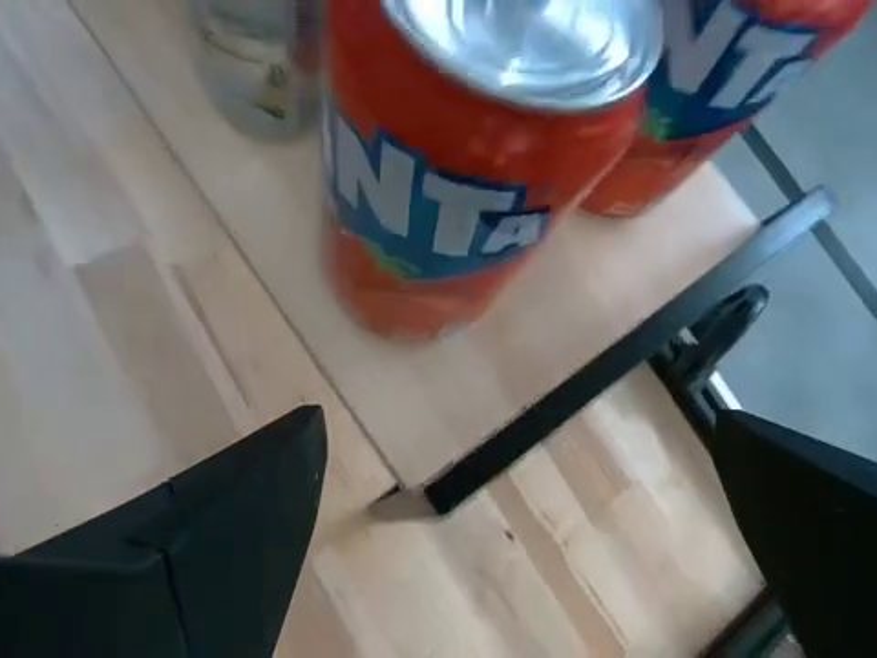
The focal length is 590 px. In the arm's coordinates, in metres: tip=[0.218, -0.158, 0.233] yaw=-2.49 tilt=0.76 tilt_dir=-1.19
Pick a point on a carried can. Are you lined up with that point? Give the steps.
Carried can: at (481, 108)
Spot straight below the gripper: (458, 471)
Offset right in the picture ≈ -0.017 m, ignoring height (the point only appears right of the landing spot because of the viewpoint)
Offset up in the picture ≈ 0.051 m
Picture right, in the arm's axes = (cos(yaw), sin(yaw)) = (cos(-2.49), sin(-2.49)) = (-0.795, -0.606)
Picture up, in the arm's axes = (-sin(yaw), cos(yaw)) = (0.606, -0.795)
Move = offset right × picture right + offset up × picture up = -0.017 × (-0.795, -0.606) + 0.051 × (0.606, -0.795) = (0.044, -0.030) m
Target = tip + move = (0.218, -0.158) + (0.044, -0.030) = (0.262, -0.188) m
Distance to move = √(0.044² + (-0.030)²) = 0.053 m
Lined up (within 0.02 m)? 0.053 ≥ 0.02, so no
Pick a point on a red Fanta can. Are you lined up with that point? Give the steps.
Red Fanta can: at (746, 44)
Spot straight below the gripper: (458, 471)
Offset right in the picture ≈ 0.059 m
Offset up in the picture ≈ 0.102 m
Picture right, in the arm's axes = (cos(yaw), sin(yaw)) = (cos(-2.49), sin(-2.49)) = (-0.795, -0.606)
Picture up, in the arm's axes = (-sin(yaw), cos(yaw)) = (0.606, -0.795)
Move = offset right × picture right + offset up × picture up = 0.059 × (-0.795, -0.606) + 0.102 × (0.606, -0.795) = (0.015, -0.117) m
Target = tip + move = (0.218, -0.158) + (0.015, -0.117) = (0.233, -0.275) m
Distance to move = √(0.015² + (-0.117)²) = 0.118 m
Lined up (within 0.02 m)? 0.118 ≥ 0.02, so no
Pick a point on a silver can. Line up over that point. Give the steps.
Silver can: at (262, 33)
Spot straight below the gripper: (458, 471)
Offset right in the picture ≈ -0.066 m
Offset up in the picture ≈ 0.117 m
Picture right, in the arm's axes = (cos(yaw), sin(yaw)) = (cos(-2.49), sin(-2.49)) = (-0.795, -0.606)
Picture up, in the arm's axes = (-sin(yaw), cos(yaw)) = (0.606, -0.795)
Move = offset right × picture right + offset up × picture up = -0.066 × (-0.795, -0.606) + 0.117 × (0.606, -0.795) = (0.123, -0.053) m
Target = tip + move = (0.218, -0.158) + (0.123, -0.053) = (0.341, -0.211) m
Distance to move = √(0.123² + (-0.053)²) = 0.134 m
Lined up before moving (within 0.02 m)? 0.134 ≥ 0.02, so no
